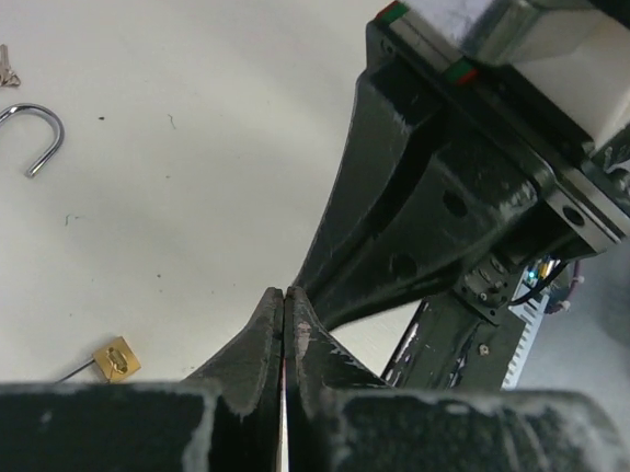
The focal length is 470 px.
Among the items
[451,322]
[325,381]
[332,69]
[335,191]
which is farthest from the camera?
[332,69]

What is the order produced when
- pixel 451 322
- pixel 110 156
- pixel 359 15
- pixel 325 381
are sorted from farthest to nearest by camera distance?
pixel 359 15 > pixel 451 322 > pixel 110 156 > pixel 325 381

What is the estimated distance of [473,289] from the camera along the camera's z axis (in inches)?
19.92

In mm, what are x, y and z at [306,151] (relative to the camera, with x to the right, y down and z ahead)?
(-10, -89, 499)

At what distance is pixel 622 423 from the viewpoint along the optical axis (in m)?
0.536

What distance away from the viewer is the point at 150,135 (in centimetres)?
44.0

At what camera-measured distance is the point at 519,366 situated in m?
0.509

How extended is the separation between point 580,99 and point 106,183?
394 mm

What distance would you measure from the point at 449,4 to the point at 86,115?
0.429 metres

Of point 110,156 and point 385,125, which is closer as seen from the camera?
point 385,125

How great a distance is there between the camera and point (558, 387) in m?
0.519

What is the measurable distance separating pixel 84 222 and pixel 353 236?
0.319 metres

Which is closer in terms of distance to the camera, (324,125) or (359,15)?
(324,125)

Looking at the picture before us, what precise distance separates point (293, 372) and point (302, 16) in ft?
1.814

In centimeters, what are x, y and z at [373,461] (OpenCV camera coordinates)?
(0.4, 1.5, 3.1)

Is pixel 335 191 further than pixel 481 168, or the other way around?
pixel 335 191

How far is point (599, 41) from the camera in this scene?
0.280 ft

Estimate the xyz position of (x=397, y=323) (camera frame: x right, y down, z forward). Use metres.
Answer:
(0.080, 0.087, 0.473)

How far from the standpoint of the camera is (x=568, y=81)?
9.6 cm

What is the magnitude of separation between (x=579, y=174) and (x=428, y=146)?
0.034 m

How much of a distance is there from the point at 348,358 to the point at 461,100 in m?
0.064

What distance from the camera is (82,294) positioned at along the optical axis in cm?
37.4

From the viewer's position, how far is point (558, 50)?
82 mm
